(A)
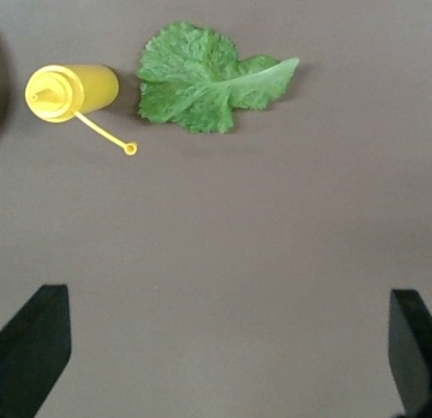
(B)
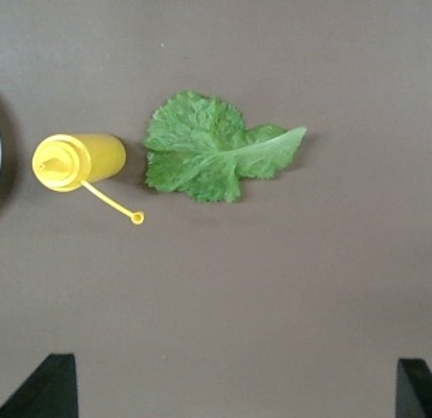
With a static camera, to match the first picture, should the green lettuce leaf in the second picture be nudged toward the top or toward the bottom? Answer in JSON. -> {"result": "toward the top"}
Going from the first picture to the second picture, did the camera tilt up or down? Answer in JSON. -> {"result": "up"}
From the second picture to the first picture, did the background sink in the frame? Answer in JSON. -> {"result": "no"}
